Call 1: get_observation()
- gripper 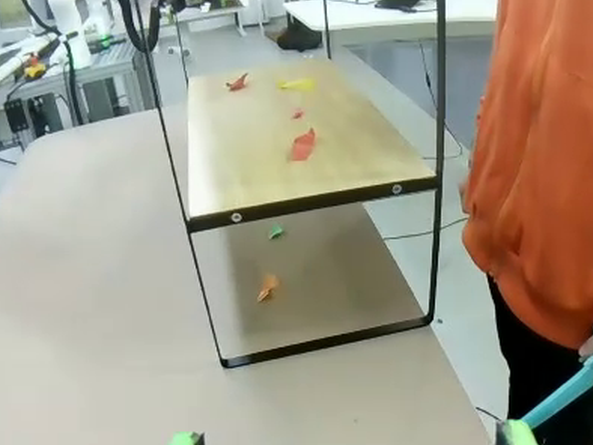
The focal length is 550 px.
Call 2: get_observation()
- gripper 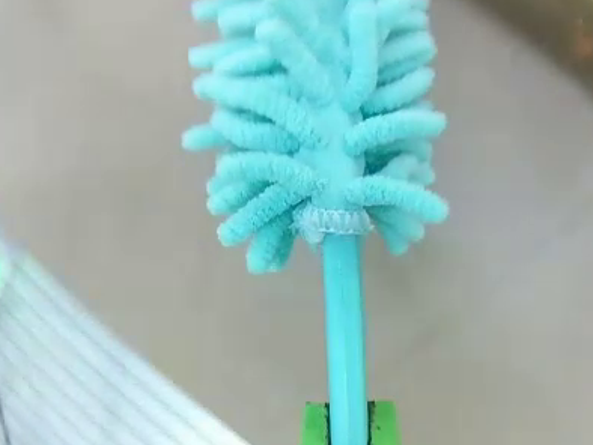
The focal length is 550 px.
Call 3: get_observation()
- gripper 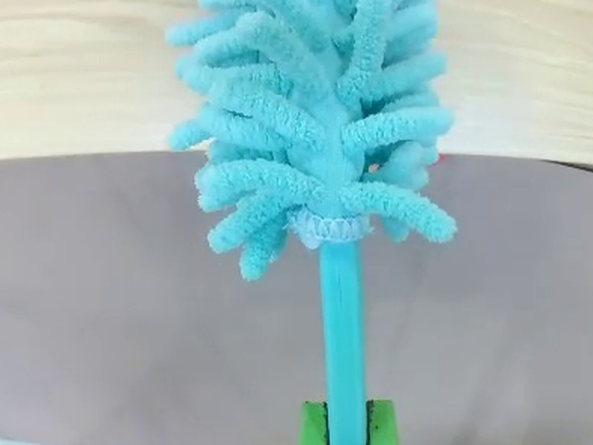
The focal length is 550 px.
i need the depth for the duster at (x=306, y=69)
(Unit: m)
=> 0.110m.
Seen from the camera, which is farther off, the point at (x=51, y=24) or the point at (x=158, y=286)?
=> The point at (x=158, y=286).
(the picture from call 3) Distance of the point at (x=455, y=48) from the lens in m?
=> 0.222m.
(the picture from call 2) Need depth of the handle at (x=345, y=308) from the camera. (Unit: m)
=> 0.124m.
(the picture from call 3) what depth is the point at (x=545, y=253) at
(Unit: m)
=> 0.587m.
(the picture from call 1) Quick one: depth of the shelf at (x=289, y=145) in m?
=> 0.505m.
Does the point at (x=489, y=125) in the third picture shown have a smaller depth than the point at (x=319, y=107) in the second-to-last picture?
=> No.
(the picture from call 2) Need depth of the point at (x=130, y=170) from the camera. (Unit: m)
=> 0.461m.
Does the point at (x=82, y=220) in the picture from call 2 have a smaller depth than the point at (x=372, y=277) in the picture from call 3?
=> Yes.
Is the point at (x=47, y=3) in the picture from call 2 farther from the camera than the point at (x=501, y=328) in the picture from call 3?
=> No.
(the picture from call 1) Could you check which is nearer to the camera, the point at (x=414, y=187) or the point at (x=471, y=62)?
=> The point at (x=414, y=187).
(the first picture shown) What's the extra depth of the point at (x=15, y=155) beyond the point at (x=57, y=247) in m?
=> 1.717m.
